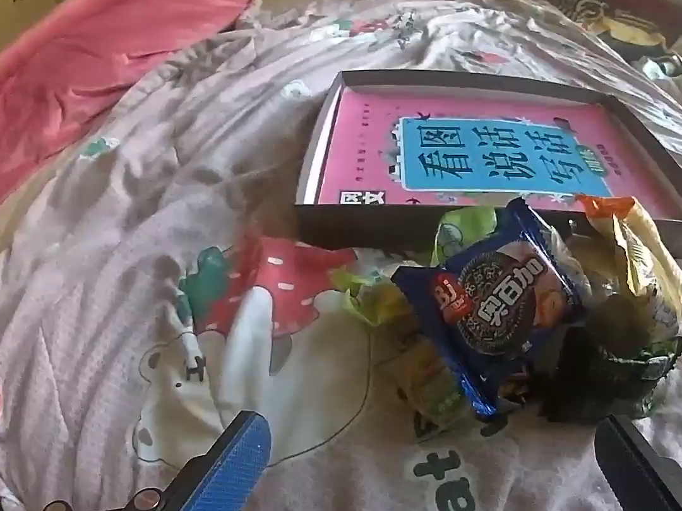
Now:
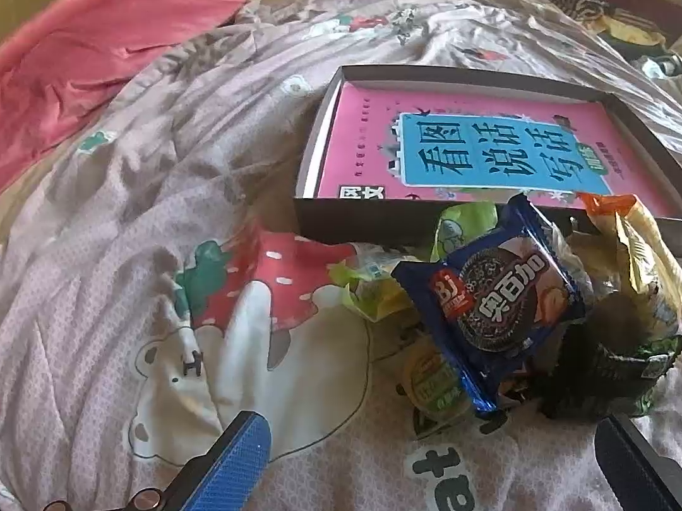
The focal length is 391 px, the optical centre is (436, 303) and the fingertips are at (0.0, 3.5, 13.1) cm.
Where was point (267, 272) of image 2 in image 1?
[268, 277]
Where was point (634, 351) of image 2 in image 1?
[634, 353]
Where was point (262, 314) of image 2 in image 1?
[264, 319]
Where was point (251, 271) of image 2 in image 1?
[253, 277]
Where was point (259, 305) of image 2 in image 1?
[261, 311]
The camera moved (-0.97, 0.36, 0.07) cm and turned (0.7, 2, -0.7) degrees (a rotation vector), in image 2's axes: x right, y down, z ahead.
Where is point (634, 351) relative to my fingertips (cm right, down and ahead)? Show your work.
In image 1: (634, 353)
Lens distortion: too large to triangulate
Depth ~ 16.9 cm
Right of the camera ~ 9.5 cm
Down from the camera ~ 2.3 cm
From the fingertips = (right, down, depth) - fingertips = (9.5, 2.3, 16.9) - (0.0, 3.5, 13.1) = (9.5, -1.2, 3.8) cm
Between the fingers? no
